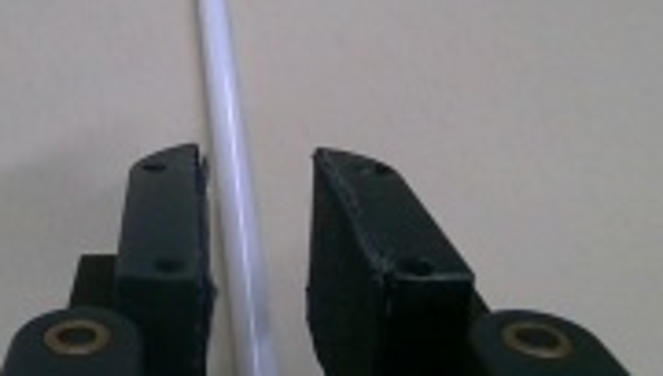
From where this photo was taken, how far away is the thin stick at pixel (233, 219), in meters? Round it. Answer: That's 0.12 meters.
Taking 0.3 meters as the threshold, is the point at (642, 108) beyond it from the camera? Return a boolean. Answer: False
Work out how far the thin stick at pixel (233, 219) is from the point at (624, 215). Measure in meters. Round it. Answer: roughly 0.08 meters
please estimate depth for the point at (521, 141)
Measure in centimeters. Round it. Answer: Its depth is about 16 centimeters.
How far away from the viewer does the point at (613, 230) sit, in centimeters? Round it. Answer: 16 centimeters, roughly.
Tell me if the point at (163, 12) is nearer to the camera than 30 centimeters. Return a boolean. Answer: True
